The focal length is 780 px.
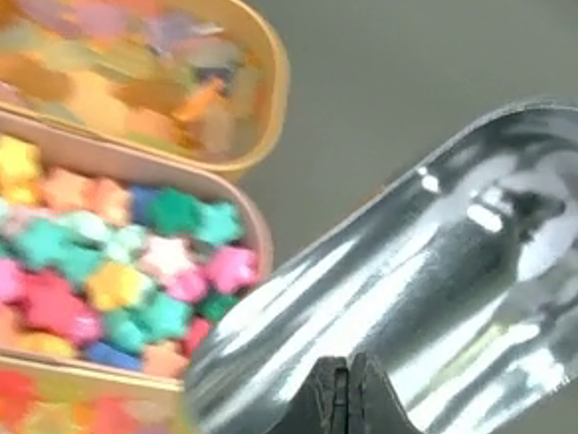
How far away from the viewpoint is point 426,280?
160mm

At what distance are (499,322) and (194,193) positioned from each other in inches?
9.09

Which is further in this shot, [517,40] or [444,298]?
[517,40]

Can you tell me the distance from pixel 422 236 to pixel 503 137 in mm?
27

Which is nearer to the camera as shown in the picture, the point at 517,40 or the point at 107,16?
the point at 107,16

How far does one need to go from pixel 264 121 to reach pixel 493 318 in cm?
26.0

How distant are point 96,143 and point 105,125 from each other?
4.8cm

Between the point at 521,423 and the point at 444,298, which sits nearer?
the point at 444,298

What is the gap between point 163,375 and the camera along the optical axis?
341 mm

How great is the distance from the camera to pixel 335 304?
6.23 inches

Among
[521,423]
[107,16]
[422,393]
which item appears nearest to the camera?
[422,393]

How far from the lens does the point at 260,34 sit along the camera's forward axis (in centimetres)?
41.3

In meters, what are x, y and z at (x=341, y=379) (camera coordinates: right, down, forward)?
(0.009, 0.027, 0.128)

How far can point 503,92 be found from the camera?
0.537 meters

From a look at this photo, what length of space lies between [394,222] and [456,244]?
0.046 feet

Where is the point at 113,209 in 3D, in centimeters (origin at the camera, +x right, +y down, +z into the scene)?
(-7.9, -0.3, 36.0)

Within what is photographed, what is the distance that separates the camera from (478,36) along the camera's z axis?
0.547 meters

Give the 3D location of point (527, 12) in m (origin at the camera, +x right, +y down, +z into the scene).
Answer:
(0.179, -0.153, 0.580)

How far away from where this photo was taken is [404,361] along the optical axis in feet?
0.513

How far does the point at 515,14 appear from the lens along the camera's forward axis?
0.574 m

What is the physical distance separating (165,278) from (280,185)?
0.104m

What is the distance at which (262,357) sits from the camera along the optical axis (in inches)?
6.25

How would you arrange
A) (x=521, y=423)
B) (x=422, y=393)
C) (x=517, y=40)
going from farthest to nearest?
(x=517, y=40)
(x=521, y=423)
(x=422, y=393)
